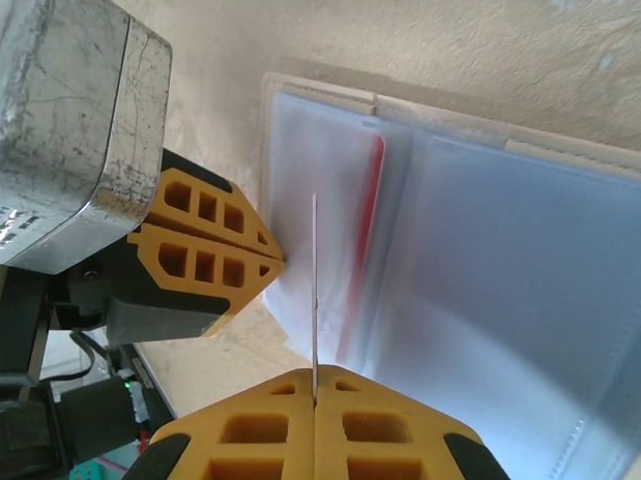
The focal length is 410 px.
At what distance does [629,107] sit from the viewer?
84mm

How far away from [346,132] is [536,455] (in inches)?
4.38

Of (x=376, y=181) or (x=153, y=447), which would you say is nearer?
(x=153, y=447)

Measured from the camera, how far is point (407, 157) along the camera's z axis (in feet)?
0.42

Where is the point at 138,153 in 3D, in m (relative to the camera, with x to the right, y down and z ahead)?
(-0.032, -0.015, 0.071)

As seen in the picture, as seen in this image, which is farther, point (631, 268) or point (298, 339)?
point (298, 339)

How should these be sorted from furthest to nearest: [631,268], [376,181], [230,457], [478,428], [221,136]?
[221,136] → [376,181] → [478,428] → [631,268] → [230,457]

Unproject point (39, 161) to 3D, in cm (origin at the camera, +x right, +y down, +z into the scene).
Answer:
(-4.2, -1.2, 6.0)

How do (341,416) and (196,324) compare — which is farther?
(196,324)

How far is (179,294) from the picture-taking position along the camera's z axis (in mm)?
126

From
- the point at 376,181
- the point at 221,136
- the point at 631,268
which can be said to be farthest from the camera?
the point at 221,136

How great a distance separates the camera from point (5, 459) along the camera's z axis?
0.28 metres

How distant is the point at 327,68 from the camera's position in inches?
5.84

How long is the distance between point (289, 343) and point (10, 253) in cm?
12.3

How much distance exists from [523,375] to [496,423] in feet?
0.06

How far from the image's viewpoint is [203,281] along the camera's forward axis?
0.13 meters

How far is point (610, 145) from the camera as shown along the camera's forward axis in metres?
0.09

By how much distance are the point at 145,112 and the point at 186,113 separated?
7.29 inches

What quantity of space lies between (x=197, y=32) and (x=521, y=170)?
19.6 cm

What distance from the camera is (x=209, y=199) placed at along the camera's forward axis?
0.15 meters

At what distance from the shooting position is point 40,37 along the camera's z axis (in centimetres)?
6.0

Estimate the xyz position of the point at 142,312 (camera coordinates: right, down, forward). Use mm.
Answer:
(-54, 22, 122)

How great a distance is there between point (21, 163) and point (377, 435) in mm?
73
